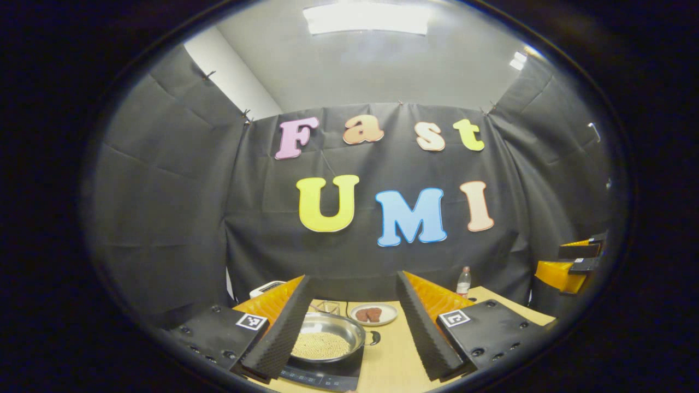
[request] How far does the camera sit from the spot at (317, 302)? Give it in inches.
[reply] It's 34.0 in away.
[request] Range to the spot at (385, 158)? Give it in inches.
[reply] About 42.2 in.
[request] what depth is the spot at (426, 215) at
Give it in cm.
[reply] 94.1 cm from the camera.
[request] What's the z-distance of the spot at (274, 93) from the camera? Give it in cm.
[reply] It's about 238.5 cm away.
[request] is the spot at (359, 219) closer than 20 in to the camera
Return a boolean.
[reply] false
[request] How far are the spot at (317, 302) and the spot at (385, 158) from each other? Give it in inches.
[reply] Roughly 43.5 in in a straight line.
